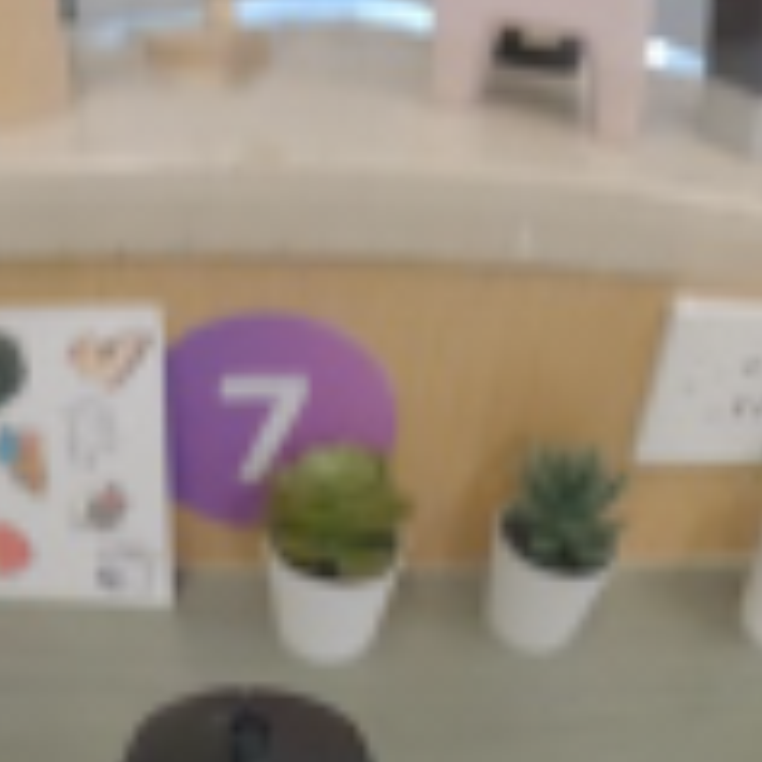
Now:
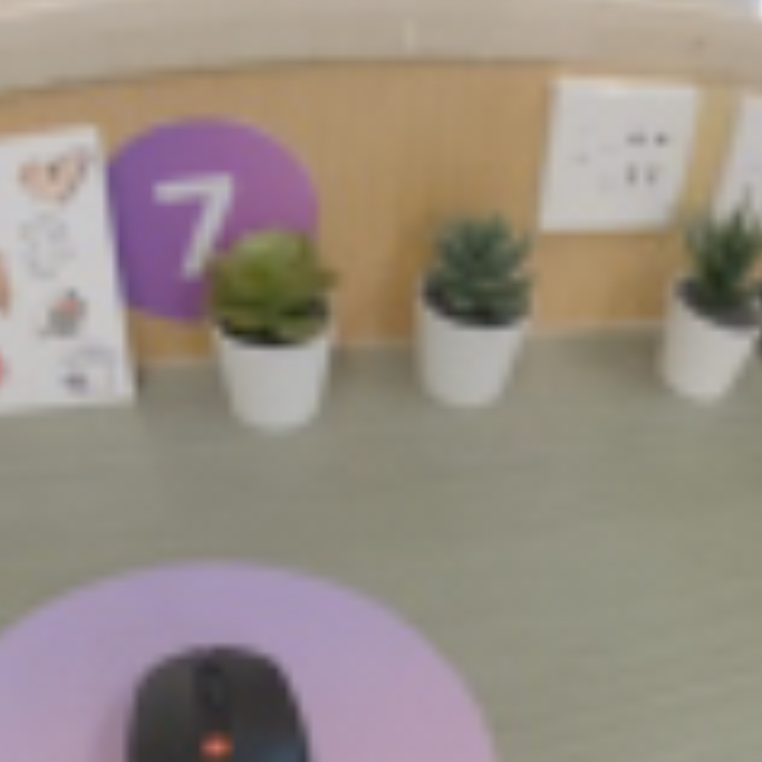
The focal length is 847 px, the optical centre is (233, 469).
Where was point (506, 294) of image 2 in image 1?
[593, 540]
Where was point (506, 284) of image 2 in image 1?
[594, 529]
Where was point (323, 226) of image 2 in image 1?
[400, 444]
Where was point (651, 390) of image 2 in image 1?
[729, 640]
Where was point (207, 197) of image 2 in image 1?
[276, 399]
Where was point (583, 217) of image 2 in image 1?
[682, 450]
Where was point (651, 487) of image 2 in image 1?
[718, 753]
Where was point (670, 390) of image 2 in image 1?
[749, 640]
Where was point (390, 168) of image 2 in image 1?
[482, 385]
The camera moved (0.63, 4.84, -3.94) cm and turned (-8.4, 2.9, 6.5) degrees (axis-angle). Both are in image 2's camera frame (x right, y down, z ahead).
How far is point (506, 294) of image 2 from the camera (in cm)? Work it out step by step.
Match in image 1: (593, 540)
Lens distortion: too large to triangulate
Depth ≈ 40.0 cm
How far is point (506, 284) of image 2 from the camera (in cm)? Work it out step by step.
Match in image 1: (594, 529)
Lens distortion: too large to triangulate
Depth ≈ 39.7 cm
